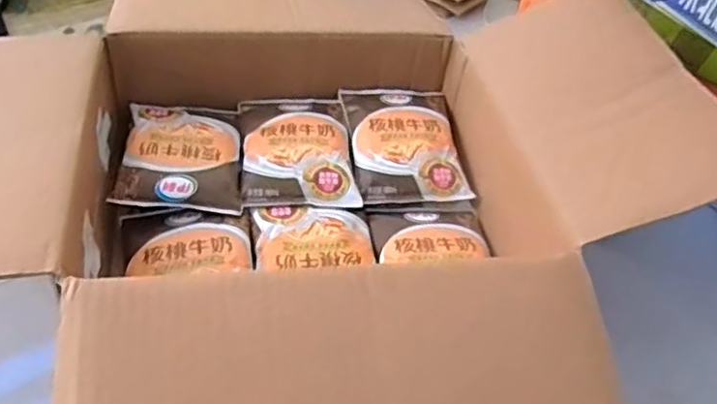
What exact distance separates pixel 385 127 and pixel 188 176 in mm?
177

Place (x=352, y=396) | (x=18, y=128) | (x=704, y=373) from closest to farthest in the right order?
(x=352, y=396), (x=18, y=128), (x=704, y=373)

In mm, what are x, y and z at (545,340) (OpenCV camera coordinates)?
(106, 80, 368)

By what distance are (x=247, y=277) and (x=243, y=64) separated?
10.84 inches

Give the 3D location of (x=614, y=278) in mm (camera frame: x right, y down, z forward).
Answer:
(211, 64, 536)

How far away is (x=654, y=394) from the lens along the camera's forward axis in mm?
461

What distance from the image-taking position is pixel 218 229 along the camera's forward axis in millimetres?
483

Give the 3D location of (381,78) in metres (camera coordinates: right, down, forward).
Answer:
(0.021, -0.113, 0.604)

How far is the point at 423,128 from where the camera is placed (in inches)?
22.57

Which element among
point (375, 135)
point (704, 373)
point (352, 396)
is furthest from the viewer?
point (375, 135)

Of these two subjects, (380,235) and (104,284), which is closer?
(104,284)

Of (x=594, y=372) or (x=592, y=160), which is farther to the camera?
(x=592, y=160)

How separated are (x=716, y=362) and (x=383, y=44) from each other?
373 mm

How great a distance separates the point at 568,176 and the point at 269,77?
282 millimetres

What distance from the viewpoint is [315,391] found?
32.9cm

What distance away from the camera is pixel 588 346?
1.214ft

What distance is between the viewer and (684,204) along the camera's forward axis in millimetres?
397

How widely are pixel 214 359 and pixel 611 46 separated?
1.309ft

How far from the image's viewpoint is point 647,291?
1.754 feet

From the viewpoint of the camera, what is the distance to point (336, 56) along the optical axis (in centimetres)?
58.0

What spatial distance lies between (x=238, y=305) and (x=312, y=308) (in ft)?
0.132

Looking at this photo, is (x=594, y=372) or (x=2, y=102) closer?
(x=594, y=372)

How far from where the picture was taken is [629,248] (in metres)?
0.563
